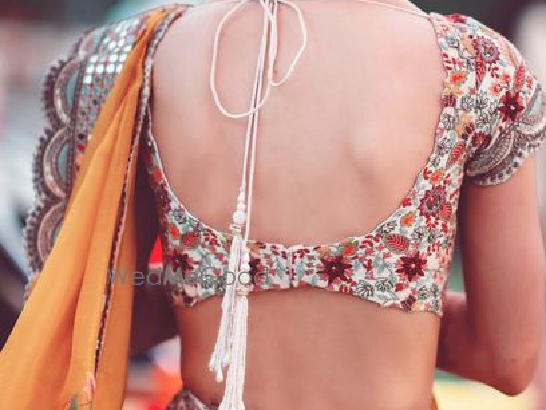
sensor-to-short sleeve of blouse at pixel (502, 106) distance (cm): 145
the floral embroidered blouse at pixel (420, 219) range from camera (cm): 142
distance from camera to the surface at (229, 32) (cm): 147
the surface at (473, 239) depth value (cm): 148
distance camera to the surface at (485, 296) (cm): 148
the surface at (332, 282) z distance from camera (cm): 141
